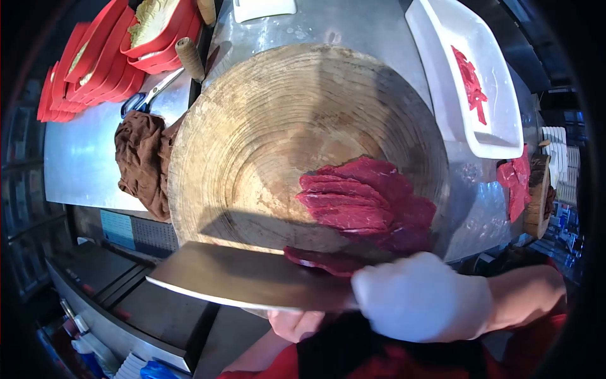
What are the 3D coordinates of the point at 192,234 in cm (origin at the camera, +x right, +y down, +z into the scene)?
(-14.1, 5.9, 23.1)

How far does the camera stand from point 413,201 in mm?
231

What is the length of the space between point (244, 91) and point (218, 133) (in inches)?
2.37

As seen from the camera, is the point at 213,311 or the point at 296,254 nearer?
the point at 296,254

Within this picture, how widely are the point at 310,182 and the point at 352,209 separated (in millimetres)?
55

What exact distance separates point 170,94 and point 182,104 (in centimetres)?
4.7

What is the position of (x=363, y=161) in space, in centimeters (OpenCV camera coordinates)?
(7.8, -3.4, 21.5)

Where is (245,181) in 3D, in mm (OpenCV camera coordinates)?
(-60, -12, 226)

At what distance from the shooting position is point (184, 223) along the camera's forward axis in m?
0.227

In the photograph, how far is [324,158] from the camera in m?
0.225

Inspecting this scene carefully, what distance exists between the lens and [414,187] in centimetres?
23.5

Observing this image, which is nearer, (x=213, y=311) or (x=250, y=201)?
(x=250, y=201)

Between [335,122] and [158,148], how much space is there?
0.307 m

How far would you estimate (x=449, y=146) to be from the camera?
1.099 ft

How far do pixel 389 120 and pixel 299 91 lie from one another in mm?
121

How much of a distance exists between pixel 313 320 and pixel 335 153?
18.6cm

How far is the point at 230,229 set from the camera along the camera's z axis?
233mm

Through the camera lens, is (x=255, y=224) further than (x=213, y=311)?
No

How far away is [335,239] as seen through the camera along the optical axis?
0.240 meters

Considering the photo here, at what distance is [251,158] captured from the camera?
22.2cm

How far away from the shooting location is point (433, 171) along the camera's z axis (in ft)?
0.757
